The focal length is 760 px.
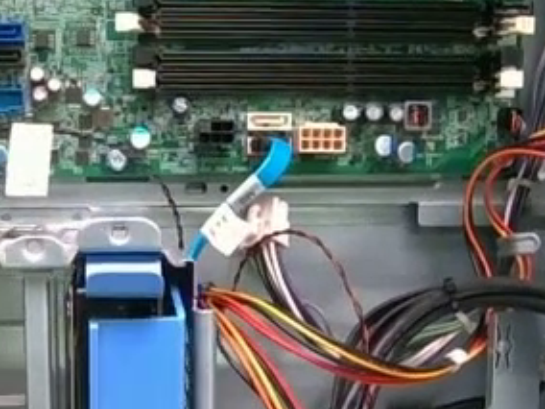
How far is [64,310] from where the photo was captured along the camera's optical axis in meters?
0.164

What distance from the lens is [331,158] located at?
0.315m

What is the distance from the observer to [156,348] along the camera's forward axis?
0.161 metres

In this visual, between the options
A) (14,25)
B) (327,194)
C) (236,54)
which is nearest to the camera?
(14,25)

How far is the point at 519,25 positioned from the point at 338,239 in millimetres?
105

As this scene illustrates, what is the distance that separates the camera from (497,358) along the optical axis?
11.34 inches

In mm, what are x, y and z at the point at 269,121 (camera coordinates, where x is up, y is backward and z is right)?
(31, -302, -2)

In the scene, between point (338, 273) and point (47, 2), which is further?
point (338, 273)

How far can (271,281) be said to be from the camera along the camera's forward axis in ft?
0.982

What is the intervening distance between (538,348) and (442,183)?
80 millimetres

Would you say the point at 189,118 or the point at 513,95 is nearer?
the point at 189,118

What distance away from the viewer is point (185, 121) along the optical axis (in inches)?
11.82

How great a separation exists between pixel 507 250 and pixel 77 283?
0.198 m

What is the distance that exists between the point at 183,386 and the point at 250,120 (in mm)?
156

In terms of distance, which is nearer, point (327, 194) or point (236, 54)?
point (236, 54)

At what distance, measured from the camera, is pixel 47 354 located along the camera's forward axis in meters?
0.159

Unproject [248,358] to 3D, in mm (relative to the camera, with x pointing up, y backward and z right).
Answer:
(-52, -256, -8)

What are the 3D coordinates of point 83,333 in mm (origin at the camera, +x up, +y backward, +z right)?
(-28, -160, -41)

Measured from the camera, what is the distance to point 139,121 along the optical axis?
0.297 m

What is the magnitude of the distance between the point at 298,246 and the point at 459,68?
3.72 inches

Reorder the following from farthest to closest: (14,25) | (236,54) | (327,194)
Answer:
(327,194) → (236,54) → (14,25)

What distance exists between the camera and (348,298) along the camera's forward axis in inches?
13.01

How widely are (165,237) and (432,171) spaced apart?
11.2 centimetres
